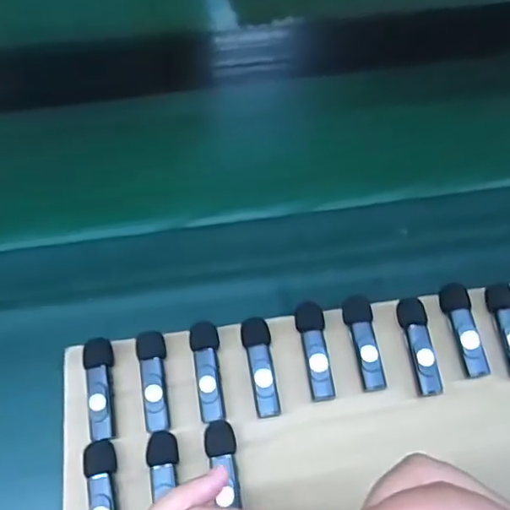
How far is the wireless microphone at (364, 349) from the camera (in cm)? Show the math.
Edges: (354, 296), (372, 391)
Actual size across the line of sight ~ 6.5 cm
Size in the image = sqrt((372 - 354)**2 + (391 - 296)**2) = 97 px
Focal length ~ 540 px
Depth = focal length * actual size / size in the image = 540 * 6.5 / 97 = 36.2 cm
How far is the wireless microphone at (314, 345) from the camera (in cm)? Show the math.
Edges: (306, 301), (322, 401)
Actual size across the line of sight ~ 6.6 cm
Size in the image = sqrt((322 - 306)**2 + (401 - 301)**2) = 101 px
Depth = focal length * actual size / size in the image = 540 * 6.6 / 101 = 35.3 cm
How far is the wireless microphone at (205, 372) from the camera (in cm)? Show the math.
Edges: (201, 322), (216, 421)
Actual size across the line of sight ~ 6.5 cm
Size in the image = sqrt((216 - 201)**2 + (421 - 322)**2) = 100 px
Depth = focal length * actual size / size in the image = 540 * 6.5 / 100 = 35.1 cm
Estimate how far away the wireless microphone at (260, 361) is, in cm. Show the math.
Edges: (252, 317), (269, 417)
Actual size across the line of sight ~ 6.6 cm
Size in the image = sqrt((269 - 252)**2 + (417 - 317)**2) = 101 px
Depth = focal length * actual size / size in the image = 540 * 6.6 / 101 = 35.3 cm
